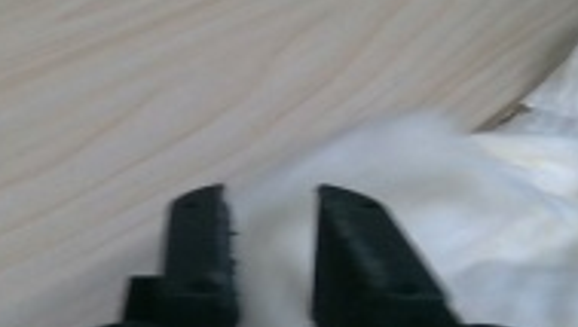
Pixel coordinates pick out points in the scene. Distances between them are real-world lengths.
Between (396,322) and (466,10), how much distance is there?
0.232m

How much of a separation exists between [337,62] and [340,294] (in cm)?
17.0

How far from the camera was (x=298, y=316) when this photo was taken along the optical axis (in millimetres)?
162

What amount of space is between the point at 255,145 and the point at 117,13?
77mm

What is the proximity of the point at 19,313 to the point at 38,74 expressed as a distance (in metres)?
0.088

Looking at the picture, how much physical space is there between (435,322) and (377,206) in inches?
1.44

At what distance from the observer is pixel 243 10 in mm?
260

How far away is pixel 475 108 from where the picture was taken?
0.824 ft

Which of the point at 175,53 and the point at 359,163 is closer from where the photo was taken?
the point at 359,163

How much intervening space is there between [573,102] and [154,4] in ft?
0.513

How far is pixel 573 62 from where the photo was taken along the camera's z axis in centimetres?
25.6

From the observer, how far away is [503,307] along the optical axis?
0.186 meters

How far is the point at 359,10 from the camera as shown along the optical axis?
274mm

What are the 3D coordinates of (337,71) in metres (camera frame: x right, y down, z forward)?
(0.017, -0.033, 0.249)

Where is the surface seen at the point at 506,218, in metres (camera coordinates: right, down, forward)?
(0.063, 0.016, 0.202)

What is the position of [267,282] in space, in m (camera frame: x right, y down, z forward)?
(-0.006, 0.031, 0.169)

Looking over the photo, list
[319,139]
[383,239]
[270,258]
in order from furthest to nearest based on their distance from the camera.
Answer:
1. [319,139]
2. [270,258]
3. [383,239]

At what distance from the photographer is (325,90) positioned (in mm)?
241

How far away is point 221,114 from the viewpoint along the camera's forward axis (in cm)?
22.3

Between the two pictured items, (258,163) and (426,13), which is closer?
(258,163)

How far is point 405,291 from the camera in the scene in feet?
0.266

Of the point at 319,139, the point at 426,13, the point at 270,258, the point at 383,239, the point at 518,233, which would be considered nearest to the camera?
the point at 383,239

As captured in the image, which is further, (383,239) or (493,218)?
(493,218)
